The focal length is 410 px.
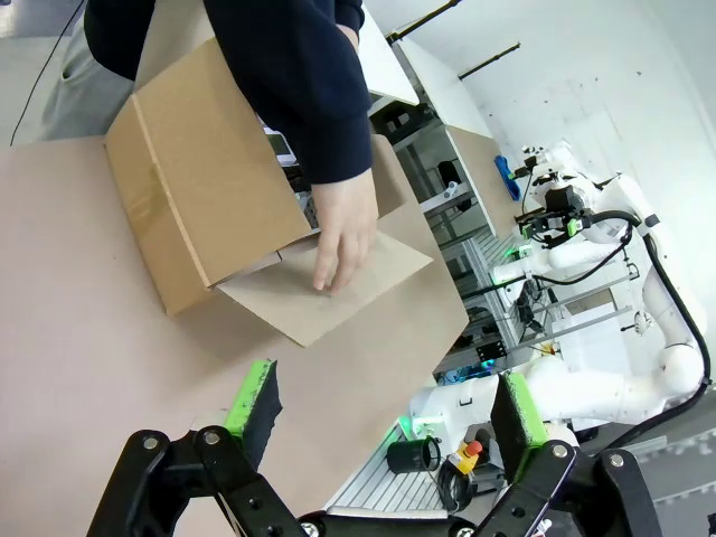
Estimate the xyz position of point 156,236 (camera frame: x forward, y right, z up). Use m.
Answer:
(0.426, -0.233, 0.044)

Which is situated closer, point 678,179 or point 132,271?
point 132,271

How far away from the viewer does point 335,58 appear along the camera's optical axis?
309 millimetres

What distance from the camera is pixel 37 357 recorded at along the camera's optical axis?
0.315 metres

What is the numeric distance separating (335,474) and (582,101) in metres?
2.882

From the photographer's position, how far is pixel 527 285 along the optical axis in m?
2.084

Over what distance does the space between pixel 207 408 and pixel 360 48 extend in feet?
4.194

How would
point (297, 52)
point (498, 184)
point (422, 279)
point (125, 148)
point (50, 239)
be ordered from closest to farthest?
point (297, 52) < point (50, 239) < point (125, 148) < point (422, 279) < point (498, 184)

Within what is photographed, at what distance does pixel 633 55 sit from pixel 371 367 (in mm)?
2879

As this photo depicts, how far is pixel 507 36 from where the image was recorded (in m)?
2.447

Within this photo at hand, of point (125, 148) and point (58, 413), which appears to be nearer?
point (58, 413)

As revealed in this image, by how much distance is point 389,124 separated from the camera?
9.663 feet

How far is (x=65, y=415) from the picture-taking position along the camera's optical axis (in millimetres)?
318

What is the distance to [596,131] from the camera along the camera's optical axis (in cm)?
241.2

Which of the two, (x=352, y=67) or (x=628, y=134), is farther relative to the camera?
(x=628, y=134)

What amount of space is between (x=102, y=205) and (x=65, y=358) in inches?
7.68

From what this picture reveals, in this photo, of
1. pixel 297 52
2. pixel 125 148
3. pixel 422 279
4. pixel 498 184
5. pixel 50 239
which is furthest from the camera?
pixel 498 184

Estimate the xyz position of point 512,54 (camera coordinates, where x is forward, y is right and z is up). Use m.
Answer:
(2.486, 1.115, 1.594)

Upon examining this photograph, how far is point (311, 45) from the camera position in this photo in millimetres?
299

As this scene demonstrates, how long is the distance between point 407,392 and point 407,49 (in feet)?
5.744

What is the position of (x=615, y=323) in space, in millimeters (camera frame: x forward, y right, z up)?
(1744, 1291, -247)

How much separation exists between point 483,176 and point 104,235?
1.832 m

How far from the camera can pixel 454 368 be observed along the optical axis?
2.294m
